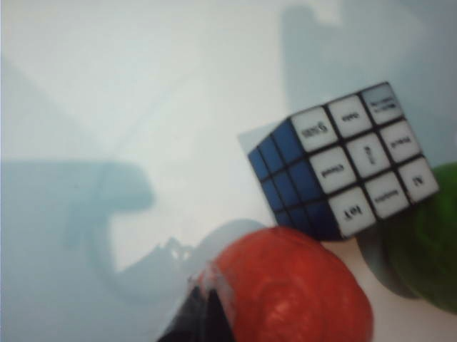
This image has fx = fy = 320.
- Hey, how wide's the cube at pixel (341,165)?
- 5.4 centimetres
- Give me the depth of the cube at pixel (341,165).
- 13.5 centimetres
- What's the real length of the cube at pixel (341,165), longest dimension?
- 7.7 centimetres
